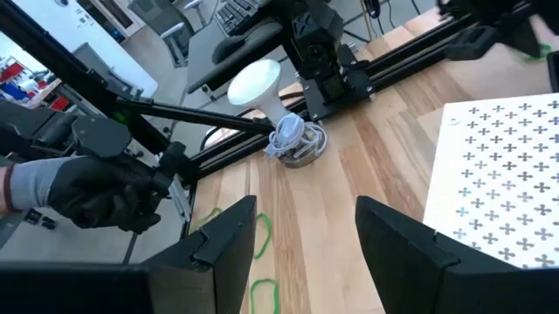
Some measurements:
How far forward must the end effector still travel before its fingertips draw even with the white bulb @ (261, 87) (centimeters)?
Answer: I'd say 32.5 centimeters.
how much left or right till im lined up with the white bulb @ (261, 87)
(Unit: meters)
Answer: Roughly 0.037 meters left for the white bulb @ (261, 87).
